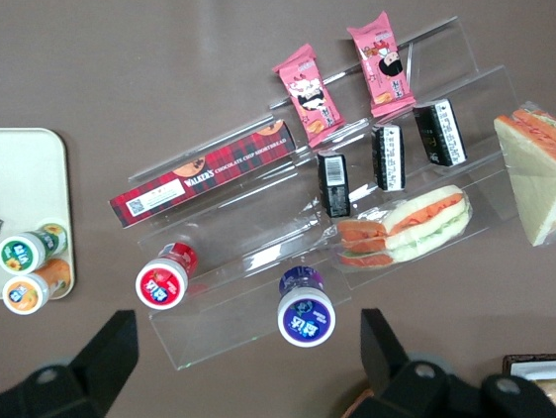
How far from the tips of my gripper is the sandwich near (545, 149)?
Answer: 13.2 inches.
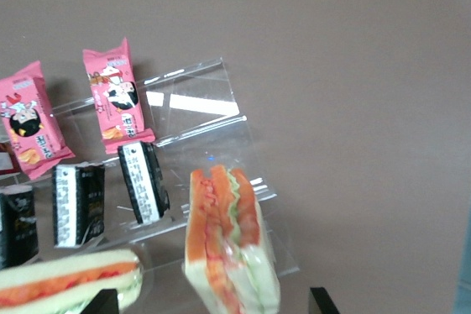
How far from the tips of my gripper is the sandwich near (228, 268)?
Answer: 1.3 inches.
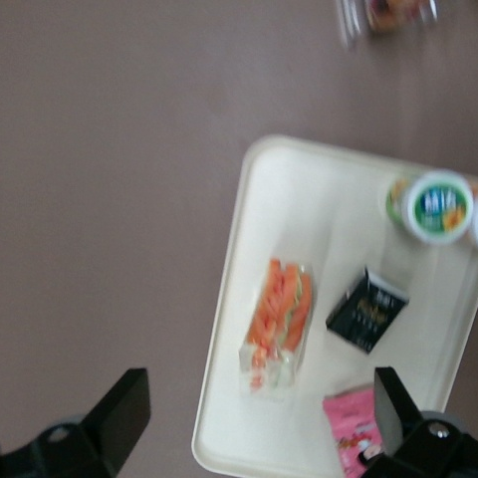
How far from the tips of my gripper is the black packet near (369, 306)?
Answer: 9.4 inches.
